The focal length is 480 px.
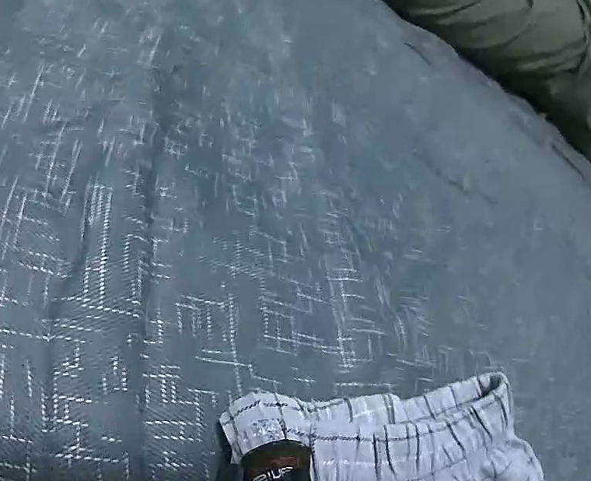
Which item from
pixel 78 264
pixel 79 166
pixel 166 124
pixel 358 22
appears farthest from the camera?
pixel 358 22

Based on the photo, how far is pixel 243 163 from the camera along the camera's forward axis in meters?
0.225

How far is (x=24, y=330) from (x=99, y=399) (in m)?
0.030

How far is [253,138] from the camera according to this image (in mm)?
245

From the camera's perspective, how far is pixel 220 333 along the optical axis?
0.518 feet

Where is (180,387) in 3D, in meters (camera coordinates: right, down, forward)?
(-0.035, 0.044, 0.136)

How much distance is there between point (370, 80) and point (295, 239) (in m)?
0.267

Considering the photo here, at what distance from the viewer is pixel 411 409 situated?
181 mm

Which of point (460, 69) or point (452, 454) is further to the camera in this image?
point (460, 69)

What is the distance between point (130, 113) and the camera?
0.664ft

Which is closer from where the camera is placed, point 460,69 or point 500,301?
point 500,301

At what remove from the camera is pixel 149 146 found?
196mm

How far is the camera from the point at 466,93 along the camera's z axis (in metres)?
0.619

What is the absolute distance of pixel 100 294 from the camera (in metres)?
0.140

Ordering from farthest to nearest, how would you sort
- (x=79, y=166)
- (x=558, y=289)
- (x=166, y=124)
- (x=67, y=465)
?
(x=558, y=289) → (x=166, y=124) → (x=79, y=166) → (x=67, y=465)

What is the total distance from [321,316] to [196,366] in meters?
0.065

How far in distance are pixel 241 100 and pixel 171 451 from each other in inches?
7.88

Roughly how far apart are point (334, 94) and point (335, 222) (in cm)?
15.1

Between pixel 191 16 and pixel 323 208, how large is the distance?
177mm

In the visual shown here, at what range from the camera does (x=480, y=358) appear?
24.5cm

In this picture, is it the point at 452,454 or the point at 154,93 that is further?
the point at 154,93

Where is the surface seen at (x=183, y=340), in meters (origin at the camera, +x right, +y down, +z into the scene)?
(-0.036, 0.032, 0.148)

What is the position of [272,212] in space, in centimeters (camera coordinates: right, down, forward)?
(-1.0, -1.3, 21.5)
